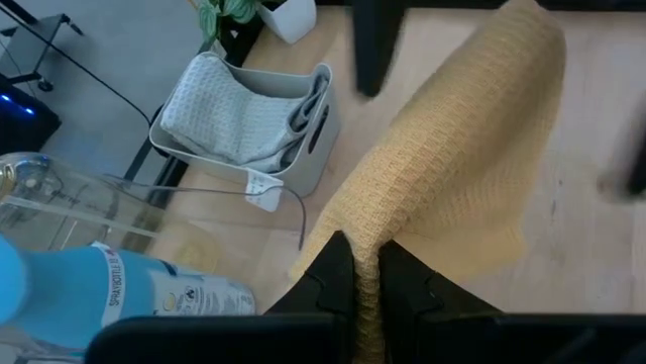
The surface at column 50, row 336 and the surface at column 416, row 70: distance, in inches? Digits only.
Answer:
16.4
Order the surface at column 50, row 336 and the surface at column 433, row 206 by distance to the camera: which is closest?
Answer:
surface at column 433, row 206
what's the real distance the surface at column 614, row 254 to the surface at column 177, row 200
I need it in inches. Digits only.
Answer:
18.5
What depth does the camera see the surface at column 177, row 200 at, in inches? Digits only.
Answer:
16.8
